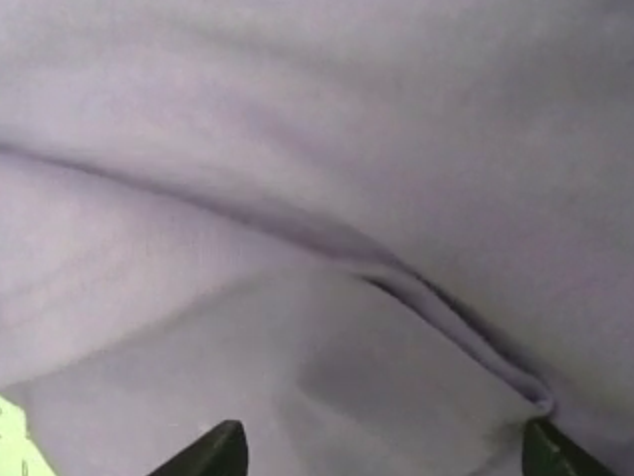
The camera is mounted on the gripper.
Q1. How far back from the lens is the surface at [19, 263]? Answer in meters. Leave out the unit.
A1. 0.190

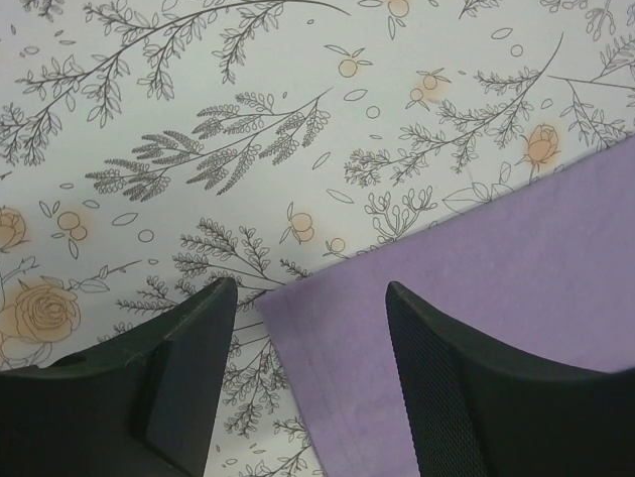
Q2. How far back from the lens is the surface at [304, 46]? Answer in meters. Leave out the unit.
A2. 0.175

